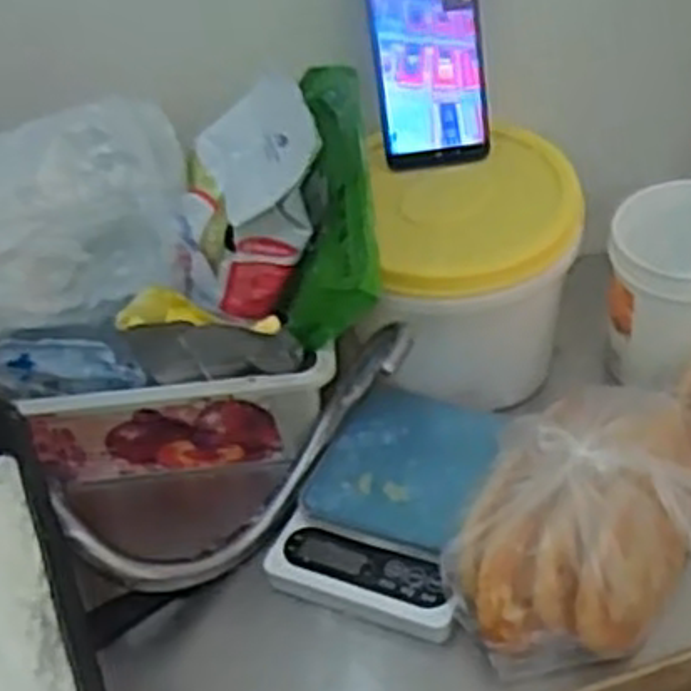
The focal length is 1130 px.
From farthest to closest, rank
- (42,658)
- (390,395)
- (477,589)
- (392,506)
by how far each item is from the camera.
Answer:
(390,395) > (392,506) > (477,589) > (42,658)

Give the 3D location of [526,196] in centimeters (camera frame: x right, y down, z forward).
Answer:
(12.6, -10.4, 79.0)

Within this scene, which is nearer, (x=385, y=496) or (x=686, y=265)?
(x=385, y=496)

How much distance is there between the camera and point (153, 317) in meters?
0.734

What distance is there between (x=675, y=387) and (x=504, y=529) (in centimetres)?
19.8

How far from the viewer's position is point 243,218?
73.7cm

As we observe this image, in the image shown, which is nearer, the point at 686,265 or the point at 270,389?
the point at 270,389

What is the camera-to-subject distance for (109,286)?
2.514 ft

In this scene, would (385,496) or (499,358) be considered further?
(499,358)

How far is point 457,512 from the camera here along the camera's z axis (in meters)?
0.739

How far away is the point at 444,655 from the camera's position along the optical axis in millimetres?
700

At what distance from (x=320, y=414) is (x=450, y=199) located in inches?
7.00

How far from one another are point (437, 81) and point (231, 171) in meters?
0.169

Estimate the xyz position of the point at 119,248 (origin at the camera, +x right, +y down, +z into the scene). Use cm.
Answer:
(-14.8, -6.4, 76.3)

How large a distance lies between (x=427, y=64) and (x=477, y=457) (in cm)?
27.8

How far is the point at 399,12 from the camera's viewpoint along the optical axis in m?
0.790

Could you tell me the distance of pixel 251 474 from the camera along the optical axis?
2.769 feet

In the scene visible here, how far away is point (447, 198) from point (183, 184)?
0.599ft

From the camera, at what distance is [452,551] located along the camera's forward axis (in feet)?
2.313

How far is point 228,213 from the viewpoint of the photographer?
74.7 centimetres

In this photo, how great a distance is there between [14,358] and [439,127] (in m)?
0.334

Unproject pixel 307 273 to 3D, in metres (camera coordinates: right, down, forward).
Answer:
(-0.026, -0.048, 0.773)

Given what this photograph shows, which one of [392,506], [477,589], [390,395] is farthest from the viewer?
[390,395]
